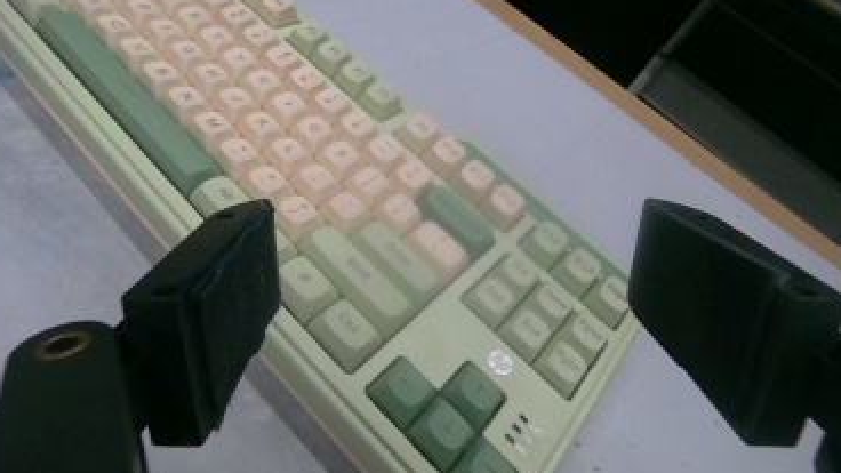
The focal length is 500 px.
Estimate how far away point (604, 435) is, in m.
0.22
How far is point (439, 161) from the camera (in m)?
0.24
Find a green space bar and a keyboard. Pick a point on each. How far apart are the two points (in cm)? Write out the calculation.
Green space bar: pixel (115, 85), depth ≈ 20.9 cm
Keyboard: pixel (453, 325), depth ≈ 19.7 cm
Difference across the image ≈ 17.3 cm
Depth difference = 20.9 − 19.7 = 1.2 cm
Total distance = √(difference across the image² + depth difference²) = √(17.3² + 1.2²) = 17.3 cm
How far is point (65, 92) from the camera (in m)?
0.21
